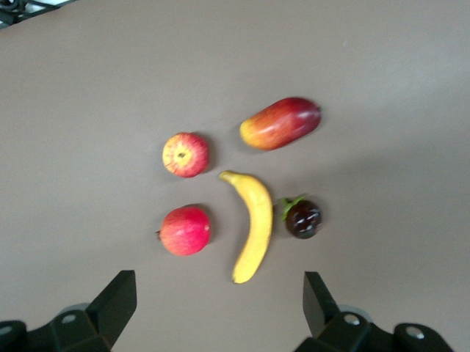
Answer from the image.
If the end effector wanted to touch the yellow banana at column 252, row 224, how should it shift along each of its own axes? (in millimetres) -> In the gripper frame, the offset from the fingertips to the yellow banana at column 252, row 224 is 35 millimeters to the right, 35 millimeters down and 291 millimeters forward.
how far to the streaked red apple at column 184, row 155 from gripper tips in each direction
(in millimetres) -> It's 68 millimeters to the left, 75 millimeters up and 263 millimeters forward.
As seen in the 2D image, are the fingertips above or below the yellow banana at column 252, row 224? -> The fingertips appear below the yellow banana at column 252, row 224 in the 2D image.
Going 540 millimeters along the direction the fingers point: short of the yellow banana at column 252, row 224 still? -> no
